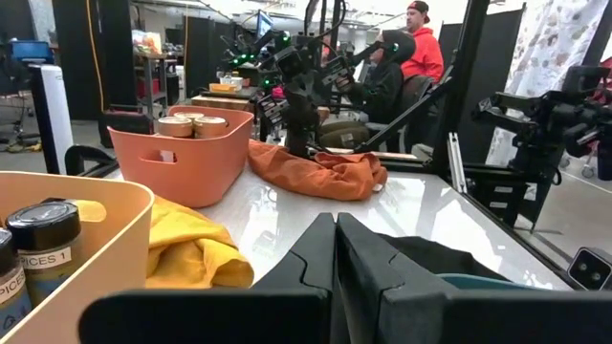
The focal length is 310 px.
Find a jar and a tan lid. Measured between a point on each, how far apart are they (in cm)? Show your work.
Jar: pixel (43, 225), depth ≈ 22.5 cm
Tan lid: pixel (175, 127), depth ≈ 55.2 cm
Difference across the image ≈ 12.9 cm
Depth difference = 55.2 − 22.5 = 32.7 cm
Distance = √(difference across the image² + depth difference²) = √(12.9² + 32.7²) = 35.2 cm
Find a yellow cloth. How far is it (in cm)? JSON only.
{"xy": [196, 261], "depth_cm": 33.8}
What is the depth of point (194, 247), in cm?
34.5
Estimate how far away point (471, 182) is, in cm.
79.3
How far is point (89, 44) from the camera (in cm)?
341.4
